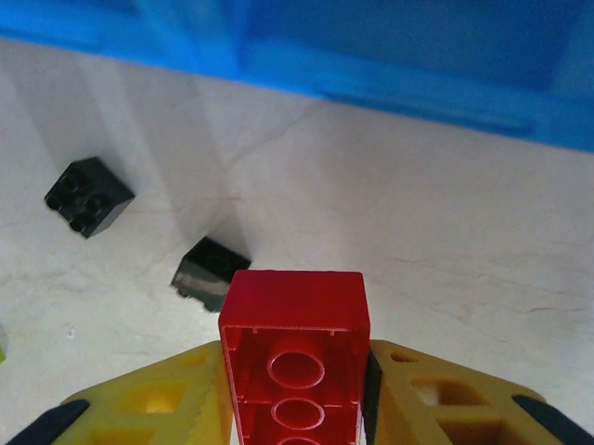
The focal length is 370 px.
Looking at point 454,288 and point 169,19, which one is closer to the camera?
point 169,19

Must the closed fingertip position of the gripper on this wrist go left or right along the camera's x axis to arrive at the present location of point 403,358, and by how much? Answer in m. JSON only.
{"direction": "right", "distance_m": 0.023}

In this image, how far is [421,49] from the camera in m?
0.164

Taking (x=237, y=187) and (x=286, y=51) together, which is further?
(x=237, y=187)

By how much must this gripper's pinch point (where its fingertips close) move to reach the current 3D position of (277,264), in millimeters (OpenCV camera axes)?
(-11, -11, 118)

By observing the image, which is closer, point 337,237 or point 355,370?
point 355,370

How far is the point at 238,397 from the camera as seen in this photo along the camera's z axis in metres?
0.083

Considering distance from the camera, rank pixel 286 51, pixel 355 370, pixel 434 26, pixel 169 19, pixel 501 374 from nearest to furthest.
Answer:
pixel 355 370, pixel 169 19, pixel 286 51, pixel 434 26, pixel 501 374

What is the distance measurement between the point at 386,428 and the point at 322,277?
0.034 m

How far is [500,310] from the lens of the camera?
20.1 centimetres

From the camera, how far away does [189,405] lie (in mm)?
62

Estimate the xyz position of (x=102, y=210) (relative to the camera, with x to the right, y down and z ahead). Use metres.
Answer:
(-0.101, -0.007, 0.193)

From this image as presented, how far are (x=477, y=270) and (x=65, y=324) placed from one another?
264 mm

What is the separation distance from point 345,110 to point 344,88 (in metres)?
0.056

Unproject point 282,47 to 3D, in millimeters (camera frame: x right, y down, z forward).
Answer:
(-3, -60, 123)

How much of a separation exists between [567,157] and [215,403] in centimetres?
19.0

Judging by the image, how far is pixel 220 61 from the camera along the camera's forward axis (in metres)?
0.118

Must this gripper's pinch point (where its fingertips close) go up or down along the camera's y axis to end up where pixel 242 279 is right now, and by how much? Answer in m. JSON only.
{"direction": "up", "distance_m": 0.022}

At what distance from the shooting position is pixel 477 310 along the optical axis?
0.203m

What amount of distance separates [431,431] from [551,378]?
21.2 centimetres

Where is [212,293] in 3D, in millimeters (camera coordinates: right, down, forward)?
(-41, 36, 186)

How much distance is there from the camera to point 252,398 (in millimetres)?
84

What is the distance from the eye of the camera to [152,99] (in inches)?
7.50

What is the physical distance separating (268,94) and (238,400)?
0.144m

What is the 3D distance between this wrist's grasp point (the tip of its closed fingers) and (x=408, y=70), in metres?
0.098

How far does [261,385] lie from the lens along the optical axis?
0.085 m

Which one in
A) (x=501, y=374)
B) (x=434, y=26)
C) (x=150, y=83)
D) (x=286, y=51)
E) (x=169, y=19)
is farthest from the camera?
(x=501, y=374)
